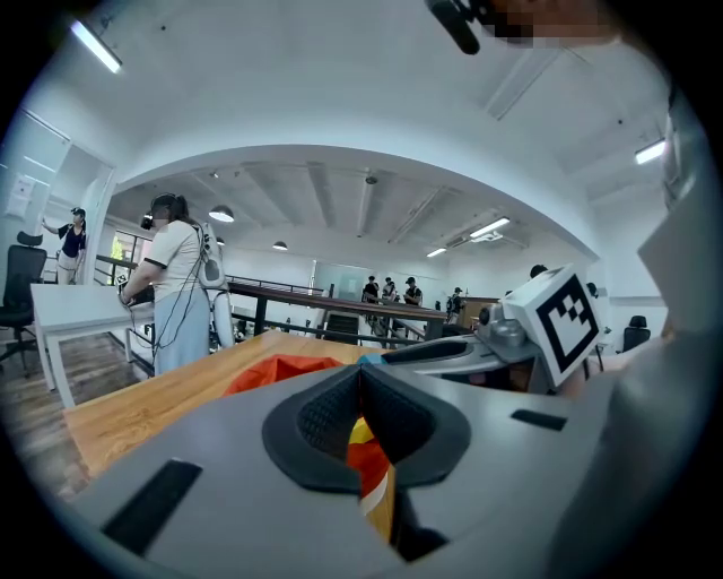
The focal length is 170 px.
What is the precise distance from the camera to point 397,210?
14.970ft

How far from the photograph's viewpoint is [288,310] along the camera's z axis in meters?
5.80

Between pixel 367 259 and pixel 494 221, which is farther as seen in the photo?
pixel 367 259

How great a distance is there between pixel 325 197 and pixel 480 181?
4.00 meters

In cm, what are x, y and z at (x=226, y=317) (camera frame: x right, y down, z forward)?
(-77.0, 19.5, 82.3)

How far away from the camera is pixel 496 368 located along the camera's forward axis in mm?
106

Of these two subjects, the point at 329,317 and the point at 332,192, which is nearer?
the point at 332,192

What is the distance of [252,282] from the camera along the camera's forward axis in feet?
19.05

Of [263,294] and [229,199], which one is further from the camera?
[229,199]

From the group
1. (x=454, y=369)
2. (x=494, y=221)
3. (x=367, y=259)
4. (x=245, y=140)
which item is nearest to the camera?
(x=454, y=369)

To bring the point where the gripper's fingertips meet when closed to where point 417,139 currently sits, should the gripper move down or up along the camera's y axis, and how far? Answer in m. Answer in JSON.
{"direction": "up", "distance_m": 1.271}

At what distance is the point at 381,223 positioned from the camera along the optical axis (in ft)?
18.07

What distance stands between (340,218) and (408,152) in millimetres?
4699

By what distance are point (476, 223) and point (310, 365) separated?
5020 millimetres

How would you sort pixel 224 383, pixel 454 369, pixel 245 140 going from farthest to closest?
pixel 245 140, pixel 224 383, pixel 454 369

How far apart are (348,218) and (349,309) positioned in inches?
196.90

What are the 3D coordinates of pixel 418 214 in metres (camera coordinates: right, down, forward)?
(1.509, -1.791, 4.088)

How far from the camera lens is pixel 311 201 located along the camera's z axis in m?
4.55

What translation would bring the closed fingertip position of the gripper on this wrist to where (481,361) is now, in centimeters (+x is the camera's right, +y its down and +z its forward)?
(9.0, 1.0, 0.3)

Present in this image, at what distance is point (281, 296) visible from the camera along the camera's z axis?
107.5 cm

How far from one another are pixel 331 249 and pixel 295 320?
2.93 metres

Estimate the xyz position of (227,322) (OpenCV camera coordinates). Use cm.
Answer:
(-76.0, 22.7, 81.9)

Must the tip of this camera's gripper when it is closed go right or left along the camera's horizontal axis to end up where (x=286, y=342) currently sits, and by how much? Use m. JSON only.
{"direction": "left", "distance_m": 0.384}

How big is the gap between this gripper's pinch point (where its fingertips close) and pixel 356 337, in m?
1.06

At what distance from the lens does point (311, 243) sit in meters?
6.16

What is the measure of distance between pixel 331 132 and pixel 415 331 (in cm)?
187.7

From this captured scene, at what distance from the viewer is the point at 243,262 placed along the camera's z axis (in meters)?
5.80
